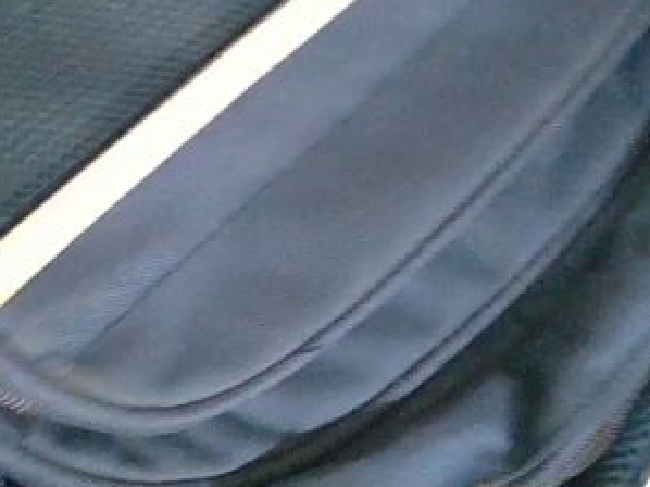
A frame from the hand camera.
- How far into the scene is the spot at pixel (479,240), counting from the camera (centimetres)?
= 21.8
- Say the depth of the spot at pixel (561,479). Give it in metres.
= 0.225
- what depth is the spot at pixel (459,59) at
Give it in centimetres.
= 21.0
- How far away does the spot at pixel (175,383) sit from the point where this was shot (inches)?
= 6.5
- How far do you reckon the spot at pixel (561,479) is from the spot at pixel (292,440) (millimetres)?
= 74
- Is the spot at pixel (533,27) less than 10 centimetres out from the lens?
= No.
